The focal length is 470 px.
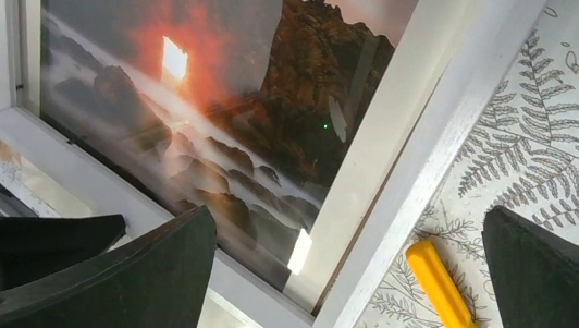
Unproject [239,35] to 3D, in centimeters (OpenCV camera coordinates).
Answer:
(-2.7, -7.3, 27.1)

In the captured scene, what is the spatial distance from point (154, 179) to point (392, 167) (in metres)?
0.20

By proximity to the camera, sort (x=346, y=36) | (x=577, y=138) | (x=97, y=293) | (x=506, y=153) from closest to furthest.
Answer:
(x=97, y=293) → (x=577, y=138) → (x=506, y=153) → (x=346, y=36)

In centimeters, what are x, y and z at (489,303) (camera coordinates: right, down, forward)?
(11.1, 7.7, 24.9)

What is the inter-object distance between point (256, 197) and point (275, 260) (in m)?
0.05

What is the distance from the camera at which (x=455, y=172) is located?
0.23 m

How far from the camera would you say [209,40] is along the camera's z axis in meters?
0.29

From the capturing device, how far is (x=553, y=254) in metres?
0.09

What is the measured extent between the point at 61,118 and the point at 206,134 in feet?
0.52

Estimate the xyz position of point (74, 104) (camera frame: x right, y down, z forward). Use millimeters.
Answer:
(-166, -47, 389)

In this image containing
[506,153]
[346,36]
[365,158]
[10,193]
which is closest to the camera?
[506,153]

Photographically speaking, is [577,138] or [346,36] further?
[346,36]

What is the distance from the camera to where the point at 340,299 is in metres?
0.30

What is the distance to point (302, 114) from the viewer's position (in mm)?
269

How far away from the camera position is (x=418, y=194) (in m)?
0.24

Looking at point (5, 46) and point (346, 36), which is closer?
point (346, 36)

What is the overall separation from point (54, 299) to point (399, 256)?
21.9 cm

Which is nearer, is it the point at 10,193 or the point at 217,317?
the point at 217,317

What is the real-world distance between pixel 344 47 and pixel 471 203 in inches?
4.06

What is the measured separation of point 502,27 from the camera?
0.19m

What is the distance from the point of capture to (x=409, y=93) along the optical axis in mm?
228

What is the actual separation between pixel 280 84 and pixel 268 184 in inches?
2.71

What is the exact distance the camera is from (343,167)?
0.882 ft
